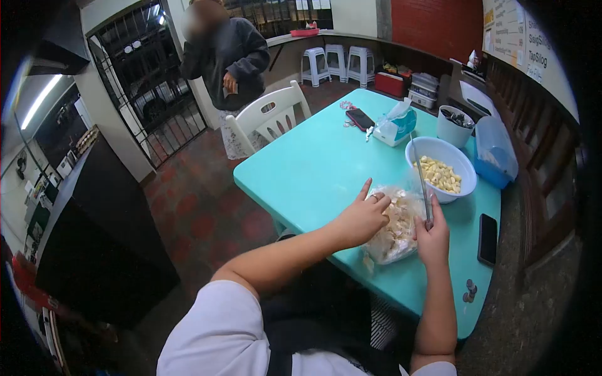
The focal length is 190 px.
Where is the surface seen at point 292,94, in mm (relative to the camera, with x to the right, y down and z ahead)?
(-10, -490, 871)

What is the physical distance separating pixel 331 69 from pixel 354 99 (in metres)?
2.325

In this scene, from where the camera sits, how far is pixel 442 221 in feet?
0.885

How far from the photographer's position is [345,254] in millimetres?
405

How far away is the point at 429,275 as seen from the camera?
0.256 meters

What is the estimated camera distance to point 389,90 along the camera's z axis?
7.192ft

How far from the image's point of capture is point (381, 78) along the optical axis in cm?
210.9

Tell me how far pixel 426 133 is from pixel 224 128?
1.128 m

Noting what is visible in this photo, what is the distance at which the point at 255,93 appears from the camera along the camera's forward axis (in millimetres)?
929

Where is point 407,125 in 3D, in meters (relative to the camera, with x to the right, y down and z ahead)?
(0.435, -0.264, 0.618)

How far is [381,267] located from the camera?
378 mm

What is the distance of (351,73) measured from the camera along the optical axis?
2546 mm

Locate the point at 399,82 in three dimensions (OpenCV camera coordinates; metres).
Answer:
(1.387, -1.469, 1.962)

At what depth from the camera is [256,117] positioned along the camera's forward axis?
0.798 m

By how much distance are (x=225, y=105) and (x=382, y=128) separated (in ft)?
2.746
